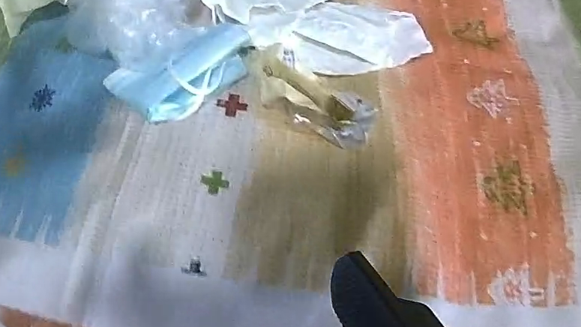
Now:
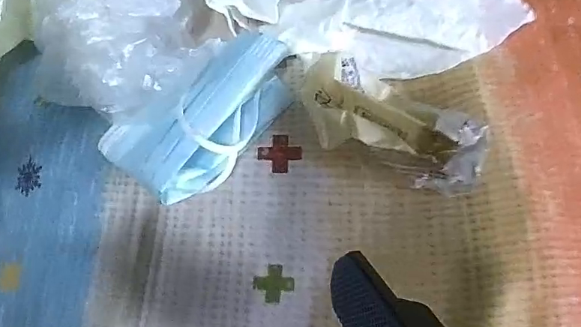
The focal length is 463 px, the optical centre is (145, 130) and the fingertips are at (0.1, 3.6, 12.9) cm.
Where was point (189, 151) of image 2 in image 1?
[171, 90]
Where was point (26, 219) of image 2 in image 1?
[35, 127]
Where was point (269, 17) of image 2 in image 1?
[242, 18]
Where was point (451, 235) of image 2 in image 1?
[342, 170]
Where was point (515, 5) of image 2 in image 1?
[420, 41]
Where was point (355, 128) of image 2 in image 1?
[285, 91]
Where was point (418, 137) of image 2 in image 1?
[326, 103]
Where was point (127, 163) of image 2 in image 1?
[123, 94]
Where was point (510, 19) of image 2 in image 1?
[414, 50]
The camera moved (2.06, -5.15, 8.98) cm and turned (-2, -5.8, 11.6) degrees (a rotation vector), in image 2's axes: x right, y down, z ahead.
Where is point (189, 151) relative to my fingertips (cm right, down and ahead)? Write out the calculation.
Match in image 1: (171, 90)
Lens distortion: small
Without the rotation = (171, 90) rotated by (2, 5.8, -11.6) degrees = (208, 64)
Shift in y = 64 - 151 = -87 px
Pixels from centre = 64 - 130 = -66 px
Depth = (focal length * move down - pixels from centre * move ahead) / shift = (463 * (-5.15) - (-66) * 8.98) / (-87) = (-2384.45 - (-592.68)) / (-87) = -1791.77 / (-87) = 20.6 cm
Right of the camera = (x - centre x) * depth / focal length = (189 - 145) * 20.6 / 463 = 2.0 cm
Down from the camera = (y - centre y) * depth / focal length = (151 - 130) * 20.6 / 463 = 0.9 cm
Offset = (right, down, depth) - fingertips = (2.0, 0.9, 20.6) - (0.1, 3.6, 12.9) = (1.9, -2.7, 7.7) cm
Between the fingers? no
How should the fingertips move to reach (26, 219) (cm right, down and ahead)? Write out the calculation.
Match in image 1: (35, 127)
Lens distortion: small
Without the rotation = (35, 127) rotated by (2, 5.8, -11.6) degrees = (83, 128)
Shift in y = 128 - 219 = -91 px
Pixels from centre = 128 - 130 = -2 px
Depth = (focal length * move down - pixels from centre * move ahead) / shift = (463 * (-5.15) - (-2) * 8.98) / (-91) = (-2384.45 - (-17.96)) / (-91) = -2366.49 / (-91) = 26.0 cm
Right of the camera: about -6.9 cm
Down from the camera: about 5.1 cm
Offset = (right, down, depth) - fingertips = (-6.9, 5.1, 26.0) - (0.1, 3.6, 12.9) = (-7.0, 1.5, 13.1) cm
Between the fingers? no
